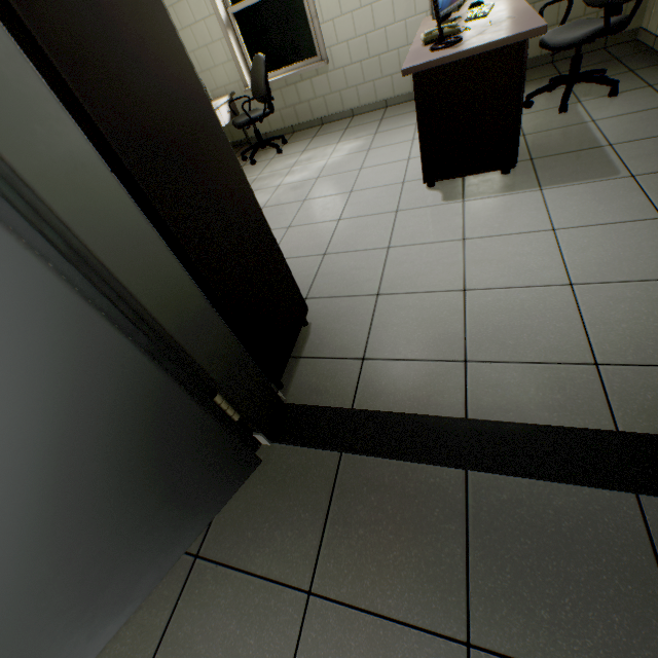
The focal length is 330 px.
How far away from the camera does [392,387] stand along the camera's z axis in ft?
5.18

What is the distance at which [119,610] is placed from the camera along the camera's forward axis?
1.17 metres

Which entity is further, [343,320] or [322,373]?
[343,320]

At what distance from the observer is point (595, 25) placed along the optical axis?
2717 mm

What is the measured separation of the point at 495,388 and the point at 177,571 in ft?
4.91

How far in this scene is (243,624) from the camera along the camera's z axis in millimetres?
1121

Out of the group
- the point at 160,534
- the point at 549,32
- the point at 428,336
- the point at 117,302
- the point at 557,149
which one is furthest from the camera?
the point at 549,32

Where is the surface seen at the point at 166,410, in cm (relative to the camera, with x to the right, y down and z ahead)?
(-52, 26, 105)

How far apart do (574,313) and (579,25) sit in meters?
3.04

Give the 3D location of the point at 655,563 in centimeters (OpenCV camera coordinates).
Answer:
(93, 67, 93)

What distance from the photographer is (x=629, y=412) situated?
1.21 m

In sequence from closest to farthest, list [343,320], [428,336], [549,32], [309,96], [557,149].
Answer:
[428,336], [343,320], [557,149], [549,32], [309,96]

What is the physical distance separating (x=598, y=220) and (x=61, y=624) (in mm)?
3005

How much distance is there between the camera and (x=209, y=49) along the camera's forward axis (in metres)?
4.75

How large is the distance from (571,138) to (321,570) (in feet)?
11.3

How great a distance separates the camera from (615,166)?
2.23 m

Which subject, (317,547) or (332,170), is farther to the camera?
(332,170)

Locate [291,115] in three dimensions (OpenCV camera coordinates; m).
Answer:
(-0.59, -3.33, 5.13)

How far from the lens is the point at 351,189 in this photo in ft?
10.5

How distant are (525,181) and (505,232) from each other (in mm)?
657

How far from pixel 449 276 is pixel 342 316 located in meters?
0.69

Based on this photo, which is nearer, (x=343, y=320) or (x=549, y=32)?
(x=343, y=320)

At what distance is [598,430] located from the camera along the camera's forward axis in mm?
1175
